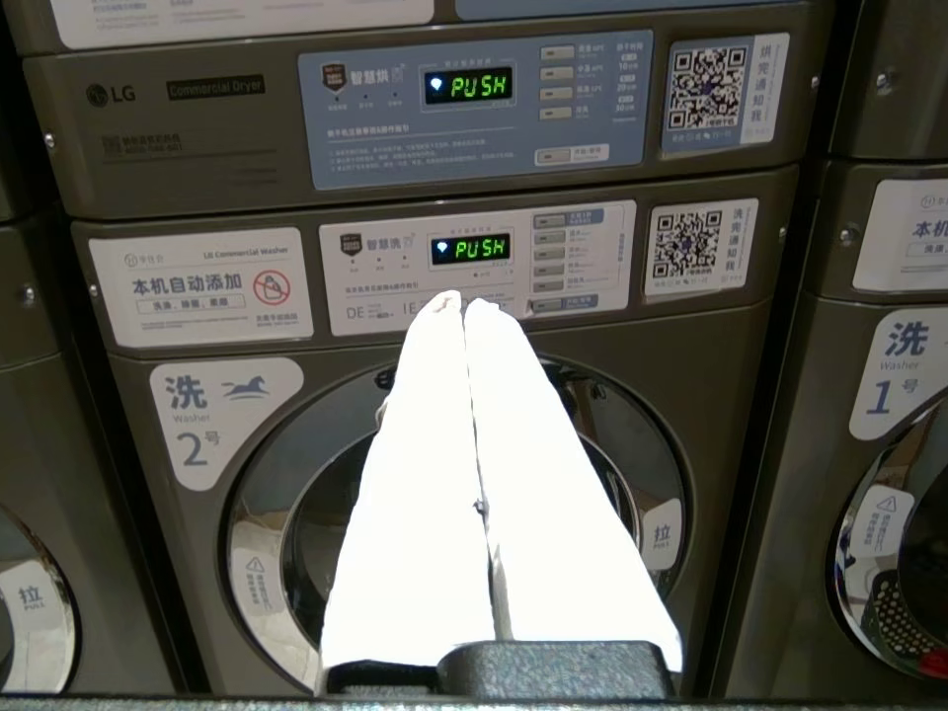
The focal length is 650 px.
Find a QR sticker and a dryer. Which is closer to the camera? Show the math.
QR sticker: pixel (703, 233), depth: about 59.8 cm
Dryer: pixel (879, 615), depth: about 79.6 cm
Comparison: 59.8 < 79.6
Closer: QR sticker
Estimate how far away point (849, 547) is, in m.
0.753
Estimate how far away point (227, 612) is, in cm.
76.6
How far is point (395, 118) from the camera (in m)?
0.523
